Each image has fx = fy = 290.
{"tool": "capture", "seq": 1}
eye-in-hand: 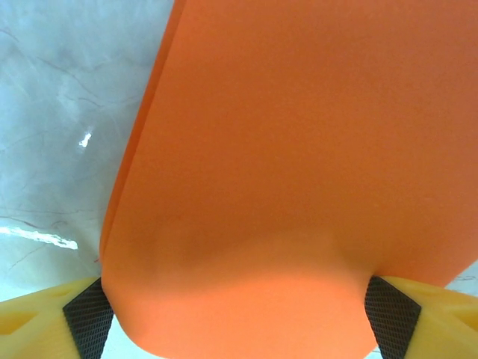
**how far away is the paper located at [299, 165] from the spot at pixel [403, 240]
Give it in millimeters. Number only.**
39

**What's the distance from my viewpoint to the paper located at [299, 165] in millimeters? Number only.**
72

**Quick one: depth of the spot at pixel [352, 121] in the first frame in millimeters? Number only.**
67

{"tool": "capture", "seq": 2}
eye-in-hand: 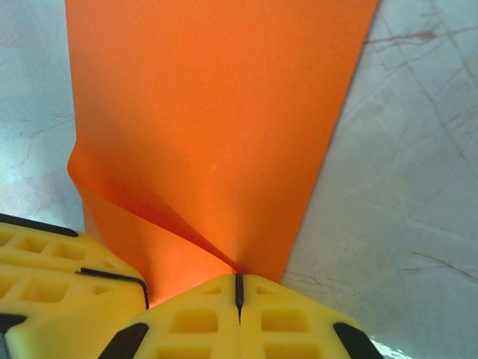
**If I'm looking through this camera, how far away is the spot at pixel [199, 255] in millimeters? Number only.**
100

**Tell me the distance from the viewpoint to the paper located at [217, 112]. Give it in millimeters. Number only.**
79

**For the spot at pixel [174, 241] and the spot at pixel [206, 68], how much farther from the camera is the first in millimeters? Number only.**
27

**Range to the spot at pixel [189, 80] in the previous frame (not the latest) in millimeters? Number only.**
62

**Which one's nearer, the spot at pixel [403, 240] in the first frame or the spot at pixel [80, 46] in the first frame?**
spot at pixel [80, 46] in the first frame

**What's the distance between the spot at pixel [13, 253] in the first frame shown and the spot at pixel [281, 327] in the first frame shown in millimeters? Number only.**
87

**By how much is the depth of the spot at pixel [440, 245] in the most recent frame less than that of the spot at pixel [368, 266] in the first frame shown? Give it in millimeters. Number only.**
24

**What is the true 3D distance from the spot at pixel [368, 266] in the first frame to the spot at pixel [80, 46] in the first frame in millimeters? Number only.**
93

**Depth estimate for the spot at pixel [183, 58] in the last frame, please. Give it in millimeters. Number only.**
80

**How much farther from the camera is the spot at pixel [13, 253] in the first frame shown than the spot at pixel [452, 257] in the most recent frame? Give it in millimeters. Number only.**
27

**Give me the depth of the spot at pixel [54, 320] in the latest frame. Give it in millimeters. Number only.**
73

